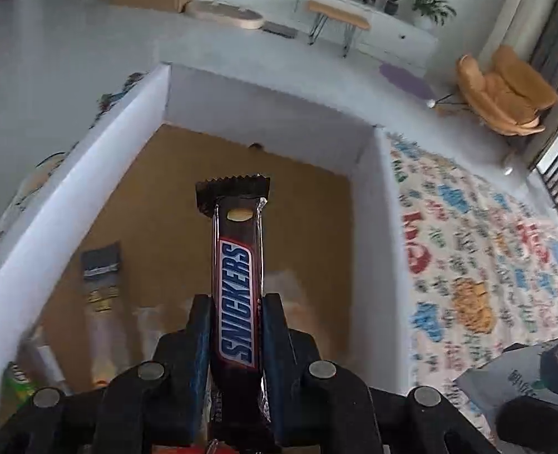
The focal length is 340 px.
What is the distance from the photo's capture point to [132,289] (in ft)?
0.980

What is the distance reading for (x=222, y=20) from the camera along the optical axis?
2.164m

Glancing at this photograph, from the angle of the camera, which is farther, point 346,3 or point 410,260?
point 346,3

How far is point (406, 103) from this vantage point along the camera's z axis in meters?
2.104

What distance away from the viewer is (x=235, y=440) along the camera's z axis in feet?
0.306

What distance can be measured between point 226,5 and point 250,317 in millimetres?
2862

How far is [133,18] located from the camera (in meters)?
1.998

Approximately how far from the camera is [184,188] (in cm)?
39.7

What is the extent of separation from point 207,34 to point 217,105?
1.992 m

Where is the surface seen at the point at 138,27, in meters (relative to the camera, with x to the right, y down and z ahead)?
(-0.922, -1.370, 1.915)

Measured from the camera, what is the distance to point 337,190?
0.472 metres

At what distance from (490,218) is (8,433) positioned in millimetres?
710

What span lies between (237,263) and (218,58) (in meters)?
2.007

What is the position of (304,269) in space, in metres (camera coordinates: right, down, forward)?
(0.028, 0.046, 0.374)

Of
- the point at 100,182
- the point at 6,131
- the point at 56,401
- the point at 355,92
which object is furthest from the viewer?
the point at 355,92

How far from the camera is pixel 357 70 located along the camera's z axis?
7.272 feet

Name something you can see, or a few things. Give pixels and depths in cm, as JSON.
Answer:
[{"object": "open white box", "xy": [119, 124], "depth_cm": 32.0}, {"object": "green packet", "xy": [19, 386], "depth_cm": 19.9}, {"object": "dark striped packet", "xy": [103, 280], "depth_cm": 29.3}]

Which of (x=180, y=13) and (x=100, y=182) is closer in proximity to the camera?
(x=100, y=182)
